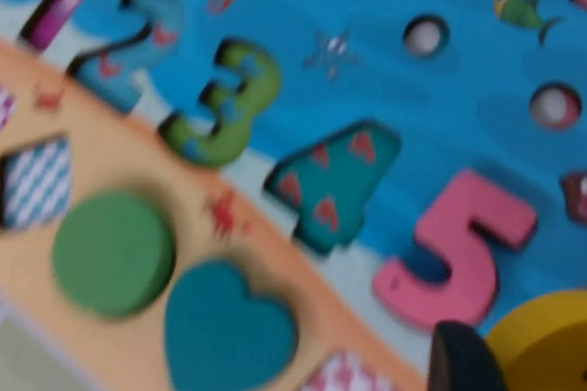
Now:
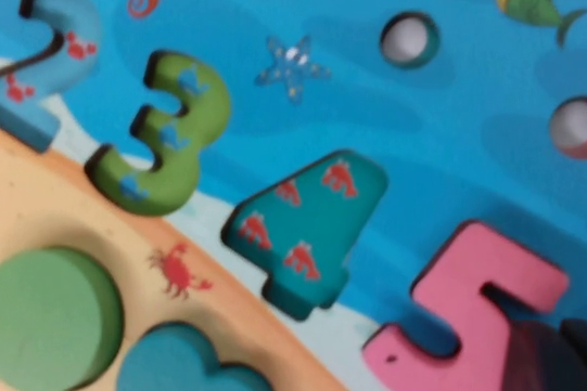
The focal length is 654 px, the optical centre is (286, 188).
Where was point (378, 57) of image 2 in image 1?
[401, 48]
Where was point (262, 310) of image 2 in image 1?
[290, 249]
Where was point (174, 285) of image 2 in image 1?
[219, 228]
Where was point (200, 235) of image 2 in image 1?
[245, 187]
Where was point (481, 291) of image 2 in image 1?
[468, 225]
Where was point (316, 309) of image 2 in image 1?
[335, 249]
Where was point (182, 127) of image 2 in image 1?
[240, 99]
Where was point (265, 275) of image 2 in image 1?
[295, 221]
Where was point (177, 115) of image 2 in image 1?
[237, 89]
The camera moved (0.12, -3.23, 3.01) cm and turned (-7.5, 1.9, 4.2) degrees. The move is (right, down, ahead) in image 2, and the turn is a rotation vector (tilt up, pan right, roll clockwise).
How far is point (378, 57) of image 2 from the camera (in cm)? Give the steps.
Same point in image 1: (401, 48)
Lens distortion: small
Without the rotation = (401, 48) rotated by (7.5, -1.9, -4.2) degrees = (369, -51)
Parallax in y = -51 - 57 = -108 px
Pixels from centre = -51 - 188 = -239 px
Depth = (focal length · move down - pixels from centre · move ahead) / parallax = (654 · (-3.23) - (-239) · 3.01) / (-108) = (-2112.42 - (-719.39)) / (-108) = -1393.03 / (-108) = 12.9 cm
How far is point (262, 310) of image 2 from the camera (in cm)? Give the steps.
Same point in image 1: (290, 249)
Lens distortion: small
Without the rotation = (290, 249) rotated by (7.5, -1.9, -4.2) degrees = (270, 164)
Parallax in y = 164 - 310 = -146 px
Pixels from centre = 164 - 188 = -24 px
Depth = (focal length · move down - pixels from centre · move ahead) / parallax = (654 · (-3.23) - (-24) · 3.01) / (-146) = (-2112.42 - (-72.24)) / (-146) = -2040.18 / (-146) = 14.0 cm
